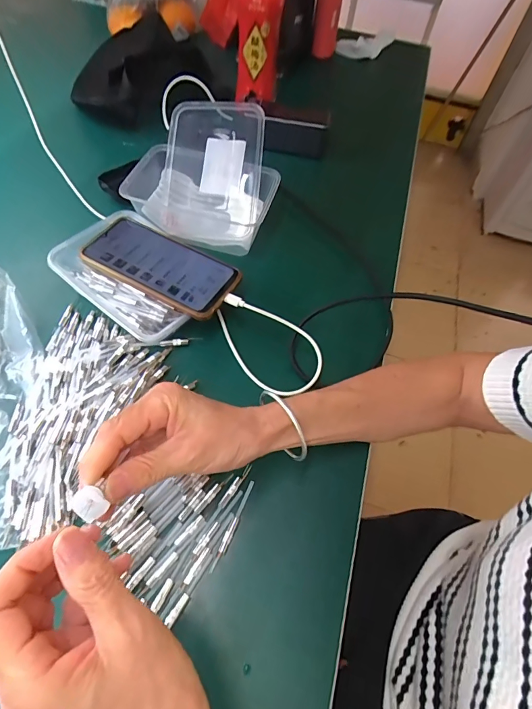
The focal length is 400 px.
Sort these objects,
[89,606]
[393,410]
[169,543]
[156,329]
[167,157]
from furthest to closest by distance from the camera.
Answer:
[167,157] → [156,329] → [393,410] → [169,543] → [89,606]

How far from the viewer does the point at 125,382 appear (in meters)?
0.375

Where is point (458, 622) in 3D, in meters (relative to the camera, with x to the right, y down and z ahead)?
(0.153, 0.214, 0.318)

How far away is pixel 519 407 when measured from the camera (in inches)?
12.18

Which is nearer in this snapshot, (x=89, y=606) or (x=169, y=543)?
(x=89, y=606)

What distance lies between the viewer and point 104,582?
0.189 m

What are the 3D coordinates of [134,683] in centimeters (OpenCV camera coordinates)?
(-5.8, 14.5, 17.5)

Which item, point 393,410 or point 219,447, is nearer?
point 219,447

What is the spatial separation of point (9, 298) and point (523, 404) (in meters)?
0.479

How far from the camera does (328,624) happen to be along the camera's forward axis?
0.977ft

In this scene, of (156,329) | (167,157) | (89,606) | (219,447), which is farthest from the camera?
(167,157)

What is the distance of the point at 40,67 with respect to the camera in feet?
2.698

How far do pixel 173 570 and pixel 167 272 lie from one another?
28.2cm

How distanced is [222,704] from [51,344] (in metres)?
0.337

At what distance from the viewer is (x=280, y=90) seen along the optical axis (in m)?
0.853

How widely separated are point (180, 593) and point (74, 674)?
0.135 metres

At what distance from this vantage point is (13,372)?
15.18 inches

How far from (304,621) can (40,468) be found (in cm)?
24.0

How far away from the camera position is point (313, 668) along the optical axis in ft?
0.929

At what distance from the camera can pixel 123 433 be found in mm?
247

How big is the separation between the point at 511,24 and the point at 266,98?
4.260ft

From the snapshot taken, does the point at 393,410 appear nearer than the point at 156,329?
Yes

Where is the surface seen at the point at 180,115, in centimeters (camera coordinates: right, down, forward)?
(-11.3, -31.5, 52.6)
